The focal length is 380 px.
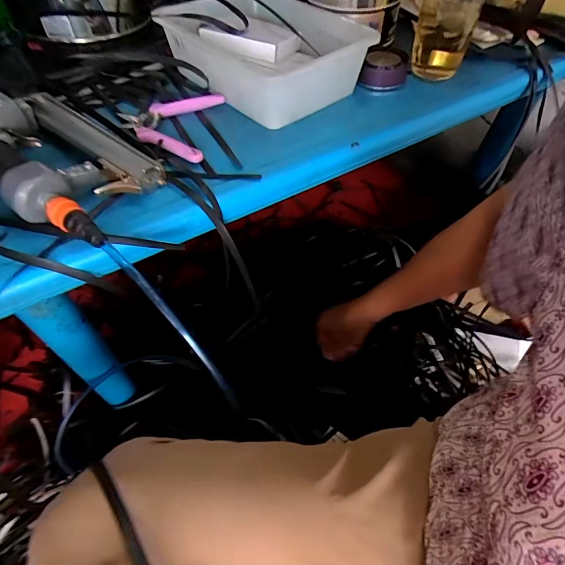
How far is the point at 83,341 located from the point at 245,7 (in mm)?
561

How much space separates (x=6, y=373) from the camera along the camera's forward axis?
2.675 ft

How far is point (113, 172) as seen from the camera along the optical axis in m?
0.408

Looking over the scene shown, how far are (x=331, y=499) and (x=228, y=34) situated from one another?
55.8 centimetres

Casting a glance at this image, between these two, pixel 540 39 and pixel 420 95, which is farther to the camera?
pixel 540 39

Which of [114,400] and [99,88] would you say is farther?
[114,400]

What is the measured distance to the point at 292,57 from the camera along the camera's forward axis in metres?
0.587

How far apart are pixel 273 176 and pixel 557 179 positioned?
0.282 metres

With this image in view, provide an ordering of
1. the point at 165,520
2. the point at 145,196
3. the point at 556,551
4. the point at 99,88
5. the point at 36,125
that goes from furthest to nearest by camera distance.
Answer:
the point at 99,88
the point at 36,125
the point at 145,196
the point at 165,520
the point at 556,551

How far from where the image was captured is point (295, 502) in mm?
298

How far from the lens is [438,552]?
27.5cm

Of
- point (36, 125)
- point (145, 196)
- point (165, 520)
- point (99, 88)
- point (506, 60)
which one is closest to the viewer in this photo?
point (165, 520)

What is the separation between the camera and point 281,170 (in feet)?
1.449

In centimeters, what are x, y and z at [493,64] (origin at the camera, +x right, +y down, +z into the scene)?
(33.4, -34.4, 60.4)

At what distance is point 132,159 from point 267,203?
15.4cm

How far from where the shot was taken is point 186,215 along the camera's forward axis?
0.403 m

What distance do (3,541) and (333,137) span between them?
82.5 cm

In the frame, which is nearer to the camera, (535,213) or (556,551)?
(556,551)

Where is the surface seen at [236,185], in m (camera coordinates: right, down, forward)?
(-0.050, -0.107, 0.423)

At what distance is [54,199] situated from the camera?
358mm

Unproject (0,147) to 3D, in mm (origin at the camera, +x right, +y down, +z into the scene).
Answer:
(-305, -146, 413)

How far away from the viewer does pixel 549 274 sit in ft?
0.674

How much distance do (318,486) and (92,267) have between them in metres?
0.287
